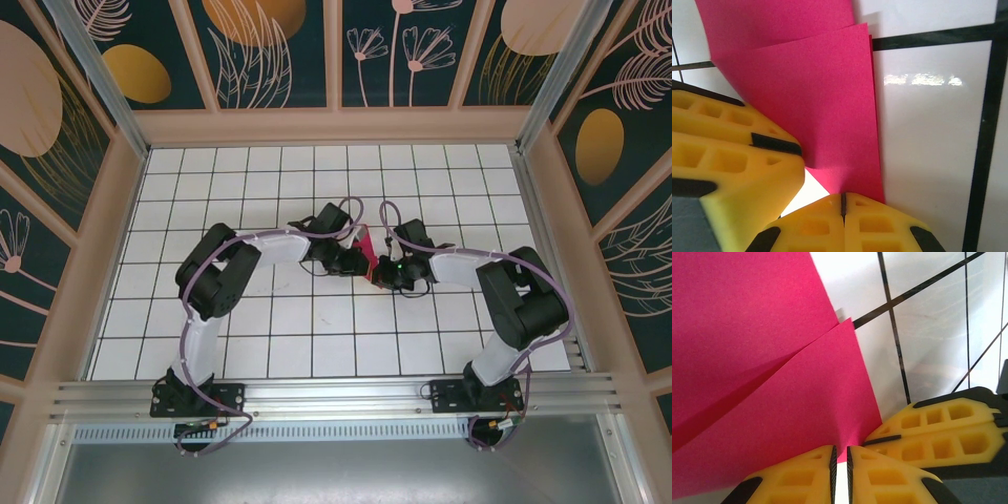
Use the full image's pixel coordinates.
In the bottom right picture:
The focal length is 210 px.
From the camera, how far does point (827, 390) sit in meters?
0.089

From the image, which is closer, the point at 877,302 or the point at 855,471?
the point at 855,471

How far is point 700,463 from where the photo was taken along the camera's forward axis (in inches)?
2.44

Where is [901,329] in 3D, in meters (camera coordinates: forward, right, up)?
(0.121, 0.037, 0.029)

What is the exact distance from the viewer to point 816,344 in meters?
0.082

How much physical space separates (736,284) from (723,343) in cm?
1.8

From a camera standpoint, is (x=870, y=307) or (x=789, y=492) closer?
(x=789, y=492)

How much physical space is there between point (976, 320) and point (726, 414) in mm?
221

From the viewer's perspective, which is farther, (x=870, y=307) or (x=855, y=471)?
(x=870, y=307)

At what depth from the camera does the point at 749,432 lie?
70mm

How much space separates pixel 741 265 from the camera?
62mm

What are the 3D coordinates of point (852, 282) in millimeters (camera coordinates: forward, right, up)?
(92, 6, 43)

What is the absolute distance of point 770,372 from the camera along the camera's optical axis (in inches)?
2.89

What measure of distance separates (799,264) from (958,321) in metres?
0.149

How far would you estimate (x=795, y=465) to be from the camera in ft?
0.234

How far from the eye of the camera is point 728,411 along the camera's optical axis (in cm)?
6.6

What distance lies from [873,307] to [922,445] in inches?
2.75
